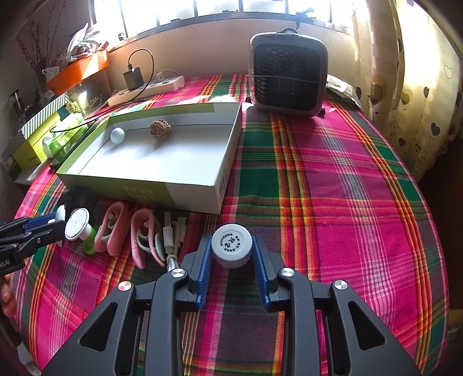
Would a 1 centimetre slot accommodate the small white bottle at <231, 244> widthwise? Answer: No
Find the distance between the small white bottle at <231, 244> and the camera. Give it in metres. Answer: 0.109 metres
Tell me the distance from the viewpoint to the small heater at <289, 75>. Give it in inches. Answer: 7.7 inches
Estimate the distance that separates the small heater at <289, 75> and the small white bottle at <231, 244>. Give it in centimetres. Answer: 22.8 centimetres
